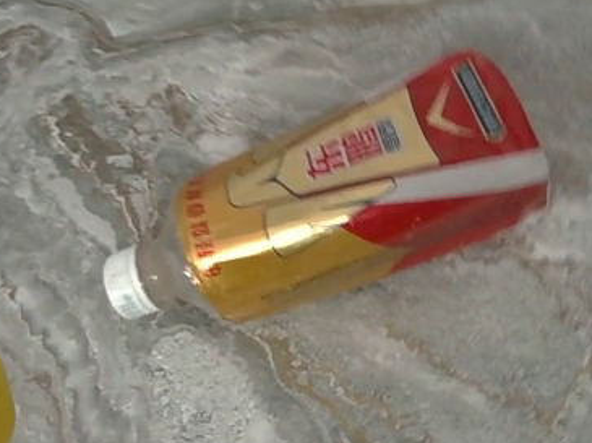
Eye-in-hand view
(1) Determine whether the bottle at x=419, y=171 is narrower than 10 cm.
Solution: yes
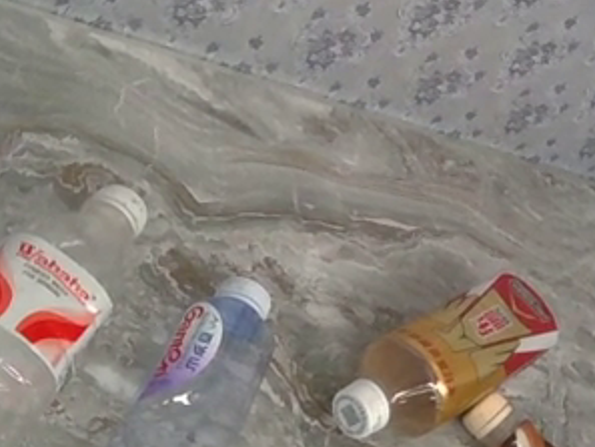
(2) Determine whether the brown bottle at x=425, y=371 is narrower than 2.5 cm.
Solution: no
